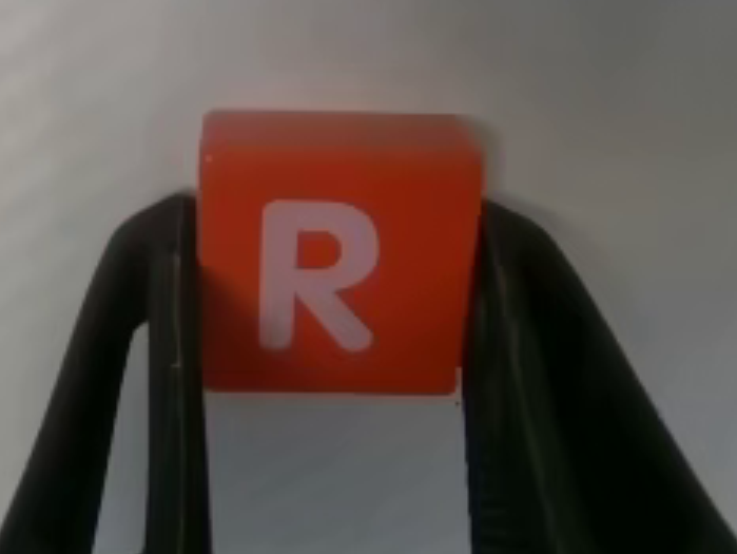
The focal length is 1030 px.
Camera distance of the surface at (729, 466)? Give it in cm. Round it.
14
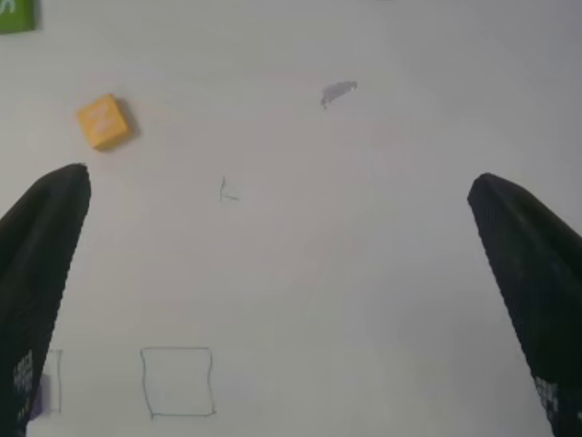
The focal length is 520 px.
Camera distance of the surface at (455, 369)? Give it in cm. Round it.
37
